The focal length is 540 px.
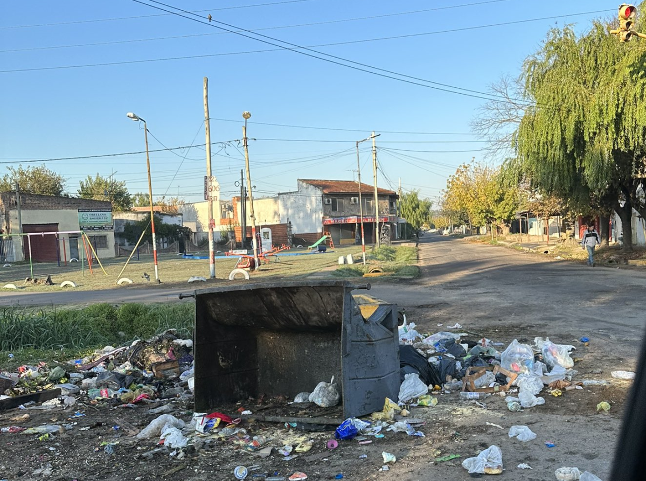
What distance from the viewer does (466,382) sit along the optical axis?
6098 mm

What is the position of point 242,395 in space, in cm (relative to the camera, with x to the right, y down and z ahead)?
(-92, 177, 613)

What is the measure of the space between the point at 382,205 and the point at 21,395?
63.0 metres

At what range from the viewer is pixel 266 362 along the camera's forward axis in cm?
631

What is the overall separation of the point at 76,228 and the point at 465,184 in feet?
130

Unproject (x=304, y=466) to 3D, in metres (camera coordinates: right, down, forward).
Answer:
(-0.14, 1.78, 4.23)

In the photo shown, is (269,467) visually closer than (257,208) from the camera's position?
Yes

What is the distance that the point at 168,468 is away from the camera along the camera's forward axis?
14.1ft

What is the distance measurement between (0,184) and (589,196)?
67479 millimetres

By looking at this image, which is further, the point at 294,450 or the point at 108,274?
the point at 108,274

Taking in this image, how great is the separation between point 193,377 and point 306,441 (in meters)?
1.97

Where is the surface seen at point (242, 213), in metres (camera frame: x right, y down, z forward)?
(-8.31, -2.77, 55.16)

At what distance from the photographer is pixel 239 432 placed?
505 centimetres

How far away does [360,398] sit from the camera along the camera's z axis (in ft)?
16.6

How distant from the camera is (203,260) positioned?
133 ft

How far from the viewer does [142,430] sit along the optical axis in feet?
17.0

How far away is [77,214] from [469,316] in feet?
153

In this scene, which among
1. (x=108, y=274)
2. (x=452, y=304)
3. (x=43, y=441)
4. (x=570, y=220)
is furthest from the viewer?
(x=570, y=220)

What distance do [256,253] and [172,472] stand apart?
2256 centimetres

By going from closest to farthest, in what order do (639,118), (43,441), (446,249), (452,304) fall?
(43,441) < (452,304) < (639,118) < (446,249)

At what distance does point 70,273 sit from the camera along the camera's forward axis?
30188 mm

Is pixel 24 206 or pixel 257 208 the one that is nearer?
pixel 24 206

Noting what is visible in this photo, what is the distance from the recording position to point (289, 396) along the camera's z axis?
243 inches
